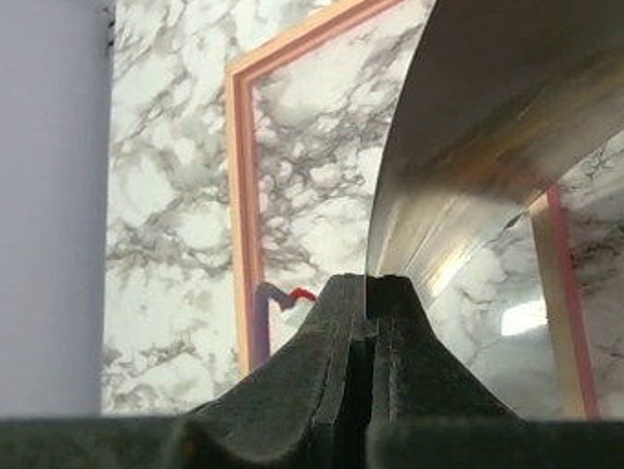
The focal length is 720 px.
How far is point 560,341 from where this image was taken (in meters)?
0.473

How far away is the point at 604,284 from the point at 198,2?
1.937ft

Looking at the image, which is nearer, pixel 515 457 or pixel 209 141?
pixel 515 457

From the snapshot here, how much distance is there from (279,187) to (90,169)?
1.303ft

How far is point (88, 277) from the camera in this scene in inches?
38.03

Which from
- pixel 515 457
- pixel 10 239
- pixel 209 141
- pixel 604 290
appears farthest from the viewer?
pixel 10 239

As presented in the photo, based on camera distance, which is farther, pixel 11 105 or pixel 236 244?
pixel 11 105

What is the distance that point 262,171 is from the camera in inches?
28.44

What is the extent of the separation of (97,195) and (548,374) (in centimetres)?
69.9

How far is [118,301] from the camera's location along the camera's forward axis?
89.0 centimetres

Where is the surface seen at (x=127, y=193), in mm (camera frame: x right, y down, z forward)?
(-222, -51, 907)

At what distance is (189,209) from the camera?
80.6 cm

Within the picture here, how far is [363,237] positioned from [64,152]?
52.5cm

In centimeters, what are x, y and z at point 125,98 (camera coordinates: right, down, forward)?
(-23.4, -17.4, 93.7)

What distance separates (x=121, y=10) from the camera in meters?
0.975

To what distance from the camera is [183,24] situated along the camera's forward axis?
0.862 m

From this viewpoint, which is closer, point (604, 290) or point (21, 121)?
point (604, 290)

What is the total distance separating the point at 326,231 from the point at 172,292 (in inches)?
9.39

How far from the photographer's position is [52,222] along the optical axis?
948 millimetres

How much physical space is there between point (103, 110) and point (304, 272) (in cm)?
50.3

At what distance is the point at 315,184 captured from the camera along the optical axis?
665 millimetres

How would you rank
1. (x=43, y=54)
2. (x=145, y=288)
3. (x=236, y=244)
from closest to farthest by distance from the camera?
(x=236, y=244) → (x=145, y=288) → (x=43, y=54)

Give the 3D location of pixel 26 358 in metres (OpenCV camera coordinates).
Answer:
(-0.332, 0.144, 0.896)
